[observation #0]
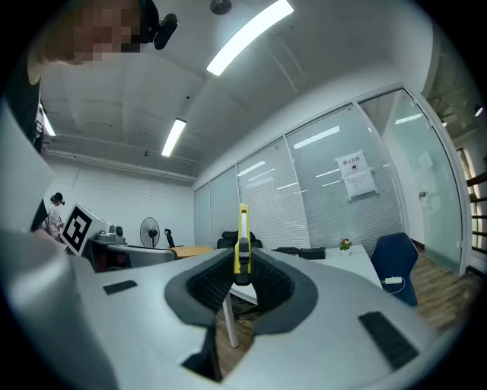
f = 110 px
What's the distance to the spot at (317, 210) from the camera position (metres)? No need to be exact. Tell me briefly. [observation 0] Approximately 1.2 m.
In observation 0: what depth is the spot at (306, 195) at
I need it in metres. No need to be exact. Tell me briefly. 1.3 m, roughly.
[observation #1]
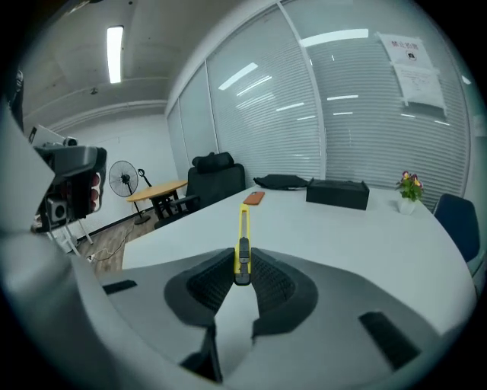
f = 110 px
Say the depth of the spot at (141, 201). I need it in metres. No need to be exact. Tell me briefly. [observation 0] 2.6 m from the camera.
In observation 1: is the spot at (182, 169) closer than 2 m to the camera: Nope.
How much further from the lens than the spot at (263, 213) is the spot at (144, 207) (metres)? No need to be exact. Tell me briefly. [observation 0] Just about 1.0 m.
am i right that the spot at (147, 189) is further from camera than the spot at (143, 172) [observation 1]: Nope.
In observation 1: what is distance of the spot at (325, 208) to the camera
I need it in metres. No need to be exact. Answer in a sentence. Its depth is about 0.4 m.
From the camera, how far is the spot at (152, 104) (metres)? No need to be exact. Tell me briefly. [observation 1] Depth: 1.9 m.
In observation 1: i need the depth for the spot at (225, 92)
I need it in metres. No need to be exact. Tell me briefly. About 0.9 m.
